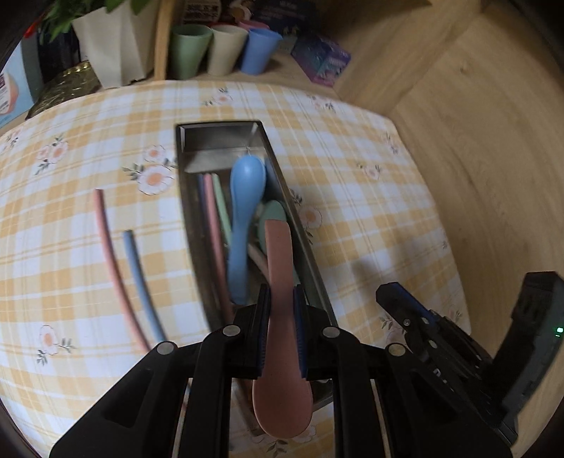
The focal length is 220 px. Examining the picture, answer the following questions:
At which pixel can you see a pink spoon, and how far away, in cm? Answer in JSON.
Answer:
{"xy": [280, 317], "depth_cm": 11.5}

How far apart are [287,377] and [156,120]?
1.020 feet

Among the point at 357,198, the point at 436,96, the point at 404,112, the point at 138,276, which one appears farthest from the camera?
the point at 404,112

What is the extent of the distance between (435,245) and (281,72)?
517 millimetres

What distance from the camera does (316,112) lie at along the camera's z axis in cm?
34.8

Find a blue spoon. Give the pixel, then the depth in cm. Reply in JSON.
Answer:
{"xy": [243, 218], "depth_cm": 19.3}

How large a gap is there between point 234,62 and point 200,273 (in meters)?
0.419

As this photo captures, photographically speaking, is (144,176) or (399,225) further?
(399,225)

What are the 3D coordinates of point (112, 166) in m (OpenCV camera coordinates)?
(-0.190, -0.077, 0.181)

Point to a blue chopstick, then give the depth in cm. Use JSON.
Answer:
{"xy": [141, 278], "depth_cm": 15.8}

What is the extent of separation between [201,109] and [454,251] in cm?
54.4

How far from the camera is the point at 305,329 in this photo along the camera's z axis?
84 millimetres

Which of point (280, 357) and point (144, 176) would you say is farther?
point (144, 176)

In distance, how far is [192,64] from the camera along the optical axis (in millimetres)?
279

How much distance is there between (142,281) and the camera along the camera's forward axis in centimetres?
15.8

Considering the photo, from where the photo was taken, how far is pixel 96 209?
0.160 metres

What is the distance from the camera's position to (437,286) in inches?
11.64

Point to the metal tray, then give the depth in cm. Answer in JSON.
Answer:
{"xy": [219, 136], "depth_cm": 21.7}

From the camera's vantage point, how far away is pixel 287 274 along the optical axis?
5.15 inches

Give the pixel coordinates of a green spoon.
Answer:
[273, 215]

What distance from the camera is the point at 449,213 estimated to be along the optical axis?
371 millimetres

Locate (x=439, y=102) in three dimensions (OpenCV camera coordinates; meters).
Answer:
(0.365, -0.304, 0.327)

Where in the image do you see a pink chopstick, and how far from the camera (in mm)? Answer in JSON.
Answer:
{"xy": [109, 257], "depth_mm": 152}
